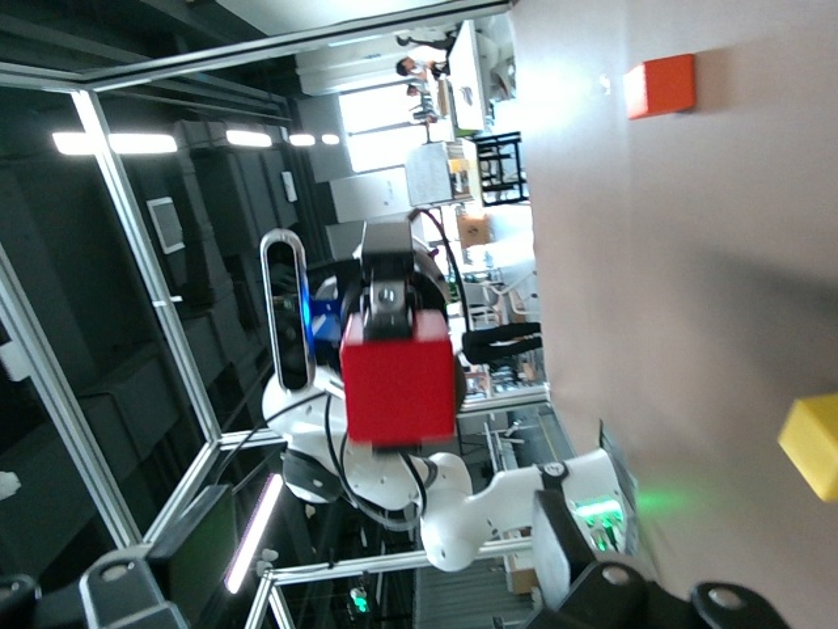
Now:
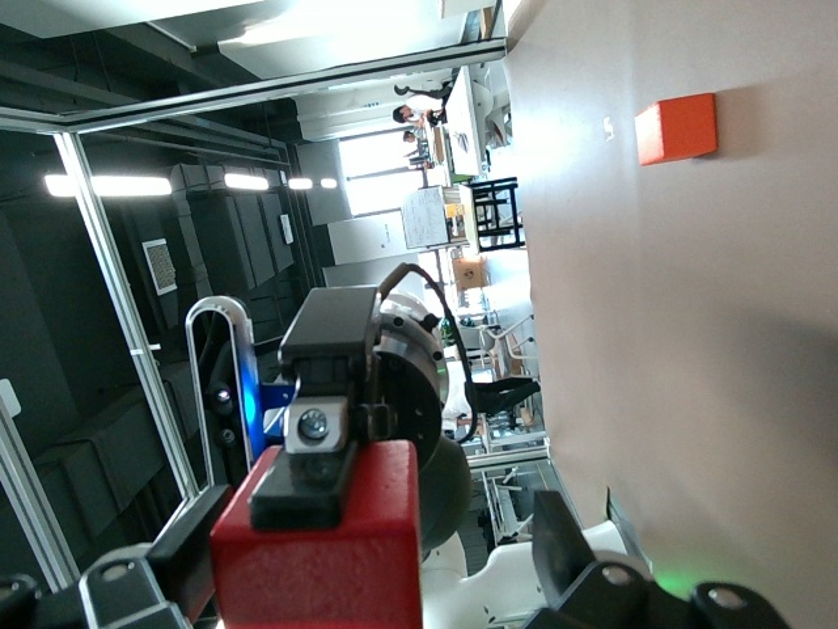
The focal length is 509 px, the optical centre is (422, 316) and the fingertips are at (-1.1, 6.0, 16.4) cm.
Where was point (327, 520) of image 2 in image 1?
[406, 333]
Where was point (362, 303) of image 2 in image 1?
[405, 229]
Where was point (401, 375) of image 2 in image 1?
[423, 284]
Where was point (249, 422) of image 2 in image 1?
[306, 324]
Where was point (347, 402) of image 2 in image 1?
[404, 285]
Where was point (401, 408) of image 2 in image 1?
[427, 302]
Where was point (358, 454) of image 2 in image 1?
[413, 312]
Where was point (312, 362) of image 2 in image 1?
[381, 263]
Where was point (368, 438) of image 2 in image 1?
[417, 307]
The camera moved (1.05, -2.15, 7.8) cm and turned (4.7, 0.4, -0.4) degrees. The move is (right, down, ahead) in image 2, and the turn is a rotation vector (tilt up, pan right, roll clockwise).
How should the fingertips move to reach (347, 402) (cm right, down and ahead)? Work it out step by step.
In image 1: (404, 285)
Lens distortion: small
Without the rotation = (404, 285) rotated by (-4.7, -0.4, 0.4) degrees = (401, 327)
Shift in y = 327 − 402 = -75 px
Pixels from centre = 327 − 316 = 11 px
Depth = (focal length × move down − pixels from centre × move ahead) / shift = (509 × (-2.15) − 11 × 7.8) / (-75) = (-1094.35 − 85.8) / (-75) = -1180.15 / (-75) = 15.7 cm
Right of the camera = (x − centre x) × depth / focal length = (347 − 422) × 15.7 / 509 = -2.3 cm
Down from the camera = (y − centre y) × depth / focal length = (402 − 316) × 15.7 / 509 = 2.7 cm
Offset = (right, down, depth) − fingertips = (-2.3, 2.7, 15.7) − (-1.1, 6.0, 16.4) = (-1.2, -3.3, -0.7) cm
Between the fingers? no
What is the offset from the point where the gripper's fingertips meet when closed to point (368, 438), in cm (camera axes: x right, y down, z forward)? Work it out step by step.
In image 1: (417, 307)
Lens distortion: small
Without the rotation = (417, 307) rotated by (-4.7, -0.4, 0.4) degrees = (413, 349)
Shift in y = 349 − 438 = -89 px
Pixels from centre = 349 − 316 = 33 px
Depth = (focal length × move down − pixels from centre × move ahead) / shift = (509 × (-2.15) − 33 × 7.8) / (-89) = (-1094.35 − 257.4) / (-89) = -1351.75 / (-89) = 15.2 cm
Right of the camera = (x − centre x) × depth / focal length = (368 − 422) × 15.2 / 509 = -1.6 cm
Down from the camera = (y − centre y) × depth / focal length = (438 − 316) × 15.2 / 509 = 3.6 cm
Offset = (right, down, depth) − fingertips = (-1.6, 3.6, 15.2) − (-1.1, 6.0, 16.4) = (-0.5, -2.4, -1.2) cm
Between the fingers? no
